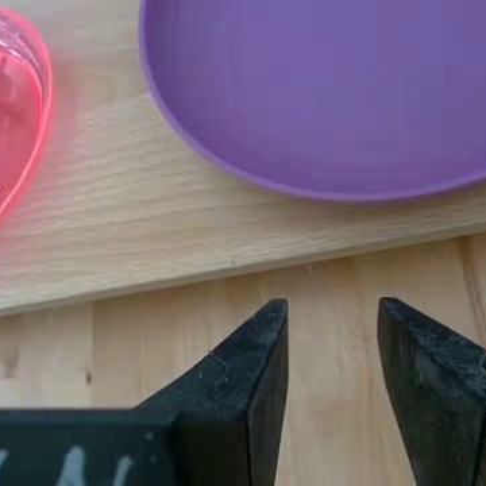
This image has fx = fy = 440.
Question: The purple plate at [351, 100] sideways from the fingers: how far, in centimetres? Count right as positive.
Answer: +1.4

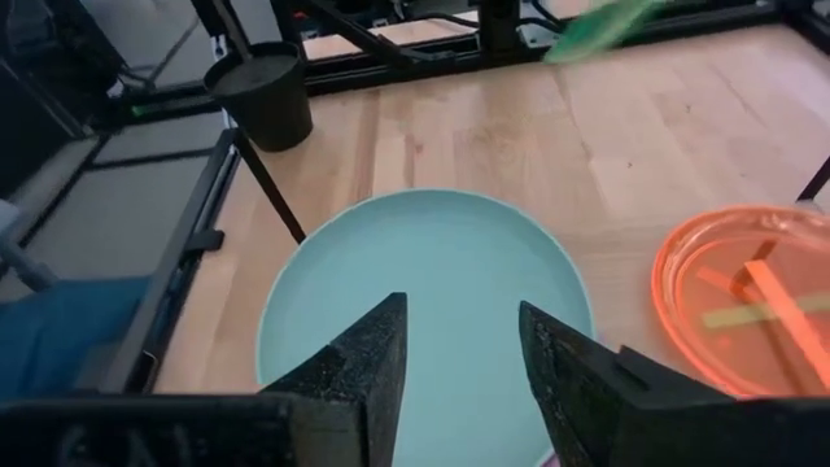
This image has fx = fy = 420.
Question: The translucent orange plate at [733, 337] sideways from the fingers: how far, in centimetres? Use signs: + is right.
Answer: +18.2

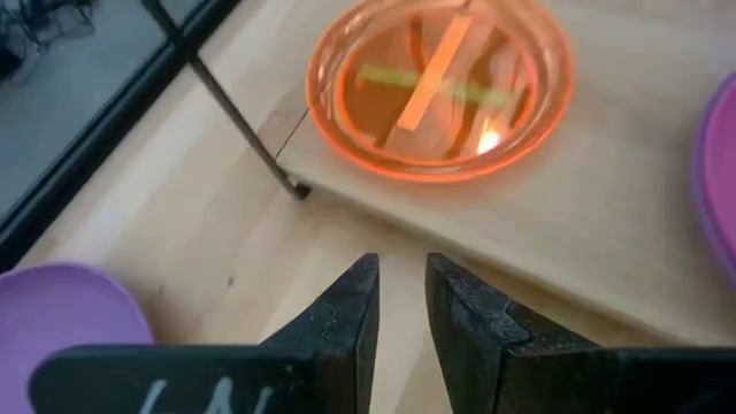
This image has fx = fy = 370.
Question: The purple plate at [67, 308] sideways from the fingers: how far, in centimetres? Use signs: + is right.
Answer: -22.0

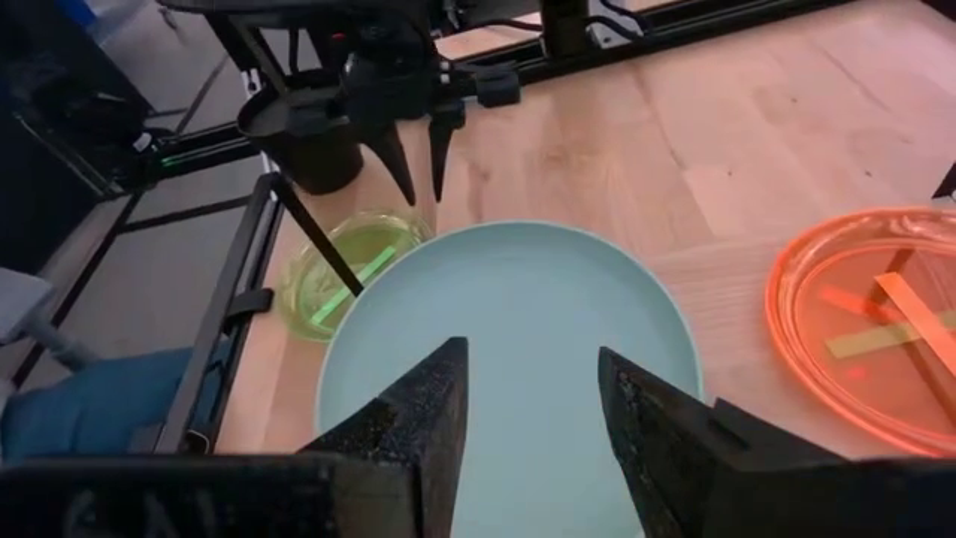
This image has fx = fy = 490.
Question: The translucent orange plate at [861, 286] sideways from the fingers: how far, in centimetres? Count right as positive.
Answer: +20.7

